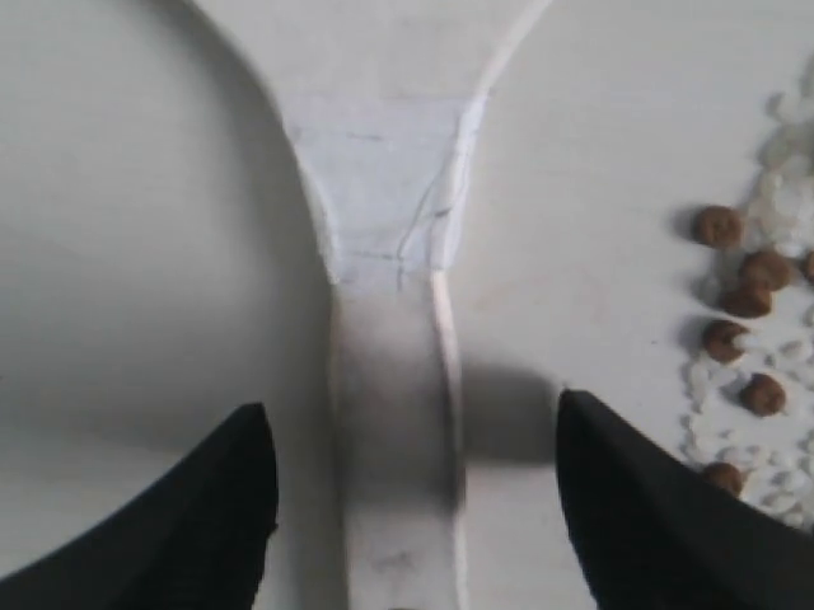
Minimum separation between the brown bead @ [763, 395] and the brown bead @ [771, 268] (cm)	1.7 cm
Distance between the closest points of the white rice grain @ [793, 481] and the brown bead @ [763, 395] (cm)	1.5 cm
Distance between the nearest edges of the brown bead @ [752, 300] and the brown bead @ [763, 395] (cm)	1.2 cm
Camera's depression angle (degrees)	72 degrees
